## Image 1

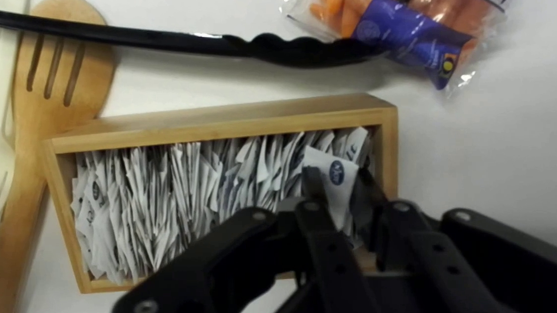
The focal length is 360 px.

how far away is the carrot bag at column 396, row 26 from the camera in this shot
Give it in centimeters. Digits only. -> 18.8
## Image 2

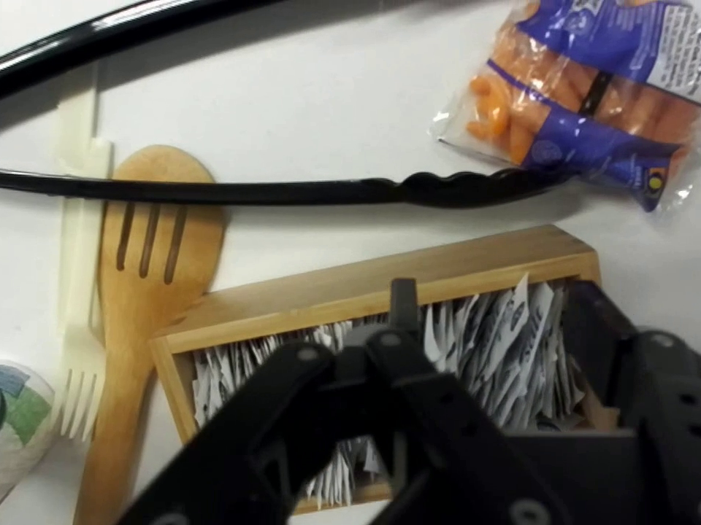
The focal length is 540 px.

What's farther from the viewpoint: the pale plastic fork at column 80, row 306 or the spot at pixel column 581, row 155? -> pale plastic fork at column 80, row 306
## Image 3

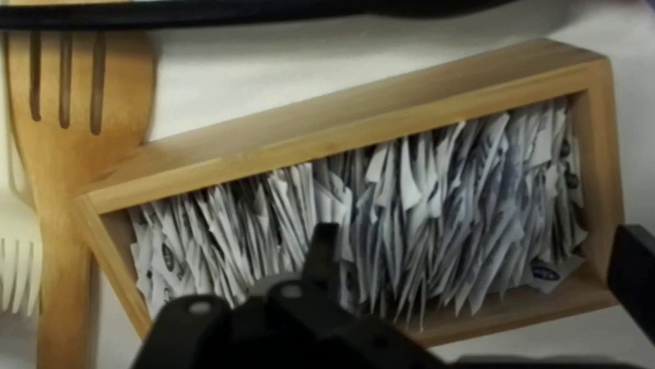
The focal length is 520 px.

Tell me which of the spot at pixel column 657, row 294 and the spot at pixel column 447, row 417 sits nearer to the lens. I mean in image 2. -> spot at pixel column 447, row 417
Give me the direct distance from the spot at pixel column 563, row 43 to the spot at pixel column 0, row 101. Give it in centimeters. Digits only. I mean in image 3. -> 22.0
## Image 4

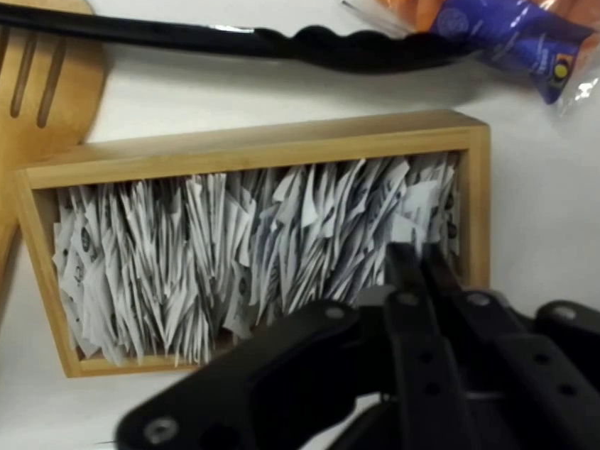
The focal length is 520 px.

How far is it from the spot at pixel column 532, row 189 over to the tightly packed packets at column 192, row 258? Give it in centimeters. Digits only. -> 16.4
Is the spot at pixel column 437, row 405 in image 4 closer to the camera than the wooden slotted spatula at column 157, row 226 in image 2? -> Yes.
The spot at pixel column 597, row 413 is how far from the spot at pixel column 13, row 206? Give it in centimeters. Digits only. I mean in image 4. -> 25.4
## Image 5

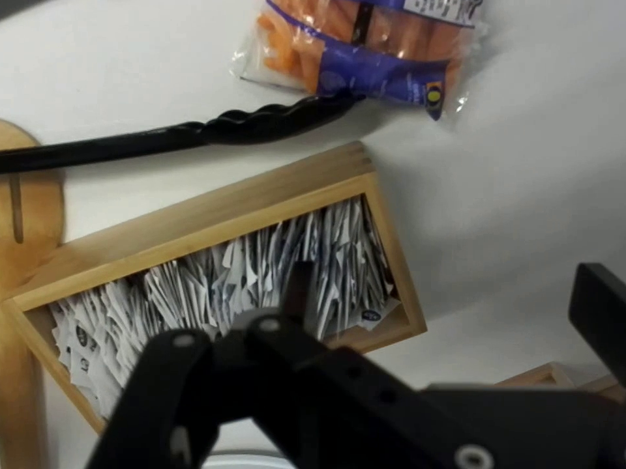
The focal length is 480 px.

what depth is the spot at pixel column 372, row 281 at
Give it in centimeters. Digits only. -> 23.5
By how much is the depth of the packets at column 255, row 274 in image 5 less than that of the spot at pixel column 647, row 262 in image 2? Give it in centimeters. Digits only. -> 3.5
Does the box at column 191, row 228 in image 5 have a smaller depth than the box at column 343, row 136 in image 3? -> No.
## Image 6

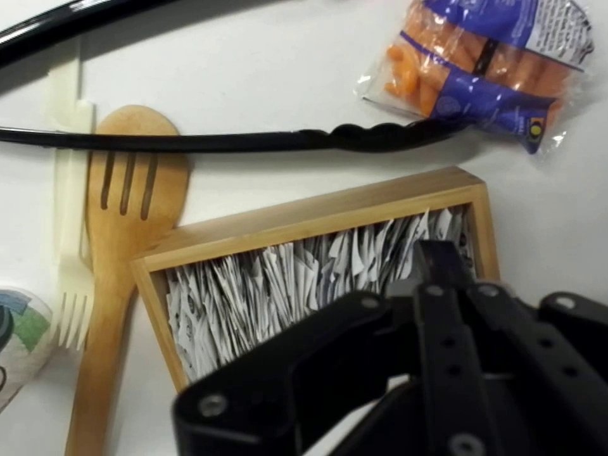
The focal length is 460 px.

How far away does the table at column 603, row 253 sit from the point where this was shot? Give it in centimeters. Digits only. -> 27.3
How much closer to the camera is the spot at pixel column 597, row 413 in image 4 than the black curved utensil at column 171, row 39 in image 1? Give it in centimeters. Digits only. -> 11.3
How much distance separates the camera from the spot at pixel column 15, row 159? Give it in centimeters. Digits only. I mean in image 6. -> 28.8
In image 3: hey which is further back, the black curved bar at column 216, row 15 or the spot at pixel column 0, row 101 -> spot at pixel column 0, row 101
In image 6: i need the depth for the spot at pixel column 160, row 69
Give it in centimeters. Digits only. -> 26.7
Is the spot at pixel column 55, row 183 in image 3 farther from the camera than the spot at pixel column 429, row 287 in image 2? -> Yes.
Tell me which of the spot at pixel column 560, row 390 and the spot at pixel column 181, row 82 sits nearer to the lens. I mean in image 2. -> spot at pixel column 560, row 390
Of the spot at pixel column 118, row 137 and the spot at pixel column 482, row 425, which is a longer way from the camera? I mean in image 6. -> spot at pixel column 118, row 137
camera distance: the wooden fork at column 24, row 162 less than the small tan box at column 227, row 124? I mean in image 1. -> No.
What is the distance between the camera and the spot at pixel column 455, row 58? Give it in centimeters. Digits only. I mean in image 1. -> 20.6
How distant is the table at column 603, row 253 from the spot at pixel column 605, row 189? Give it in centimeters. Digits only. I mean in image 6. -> 4.1
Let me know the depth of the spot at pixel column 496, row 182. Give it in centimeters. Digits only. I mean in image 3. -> 16.2
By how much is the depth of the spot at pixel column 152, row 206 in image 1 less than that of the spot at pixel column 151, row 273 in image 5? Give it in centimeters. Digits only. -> 4.7
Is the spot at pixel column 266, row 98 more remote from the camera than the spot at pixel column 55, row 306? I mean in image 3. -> No.
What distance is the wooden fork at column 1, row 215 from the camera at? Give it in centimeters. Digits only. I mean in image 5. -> 25.9
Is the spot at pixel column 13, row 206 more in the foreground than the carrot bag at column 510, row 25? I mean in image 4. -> No.
